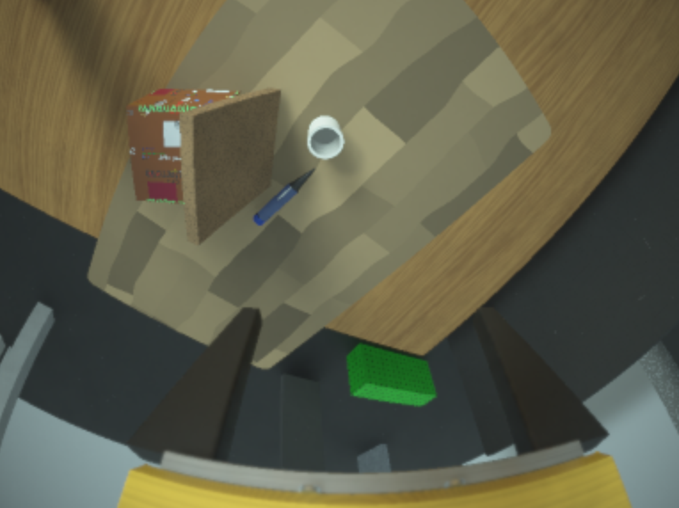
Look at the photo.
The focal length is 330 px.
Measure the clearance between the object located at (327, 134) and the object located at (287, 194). 2.4 cm
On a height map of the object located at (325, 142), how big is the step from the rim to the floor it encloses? 3.5 cm
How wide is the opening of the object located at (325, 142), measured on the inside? 2.9 cm
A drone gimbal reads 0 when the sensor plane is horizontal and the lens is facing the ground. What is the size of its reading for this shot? 39°
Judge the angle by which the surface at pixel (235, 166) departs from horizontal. 67°
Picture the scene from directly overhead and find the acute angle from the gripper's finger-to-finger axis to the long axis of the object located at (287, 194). 41°
